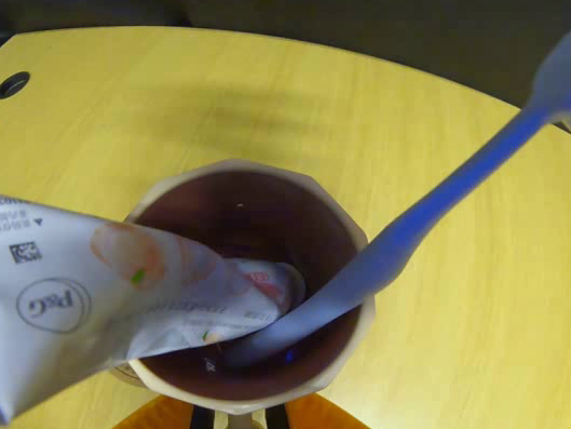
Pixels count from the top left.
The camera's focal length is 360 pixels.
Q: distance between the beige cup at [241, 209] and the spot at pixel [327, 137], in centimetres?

15.0 centimeters

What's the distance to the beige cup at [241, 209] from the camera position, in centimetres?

11.9 centimeters

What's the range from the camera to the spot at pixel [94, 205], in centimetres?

21.2 centimeters

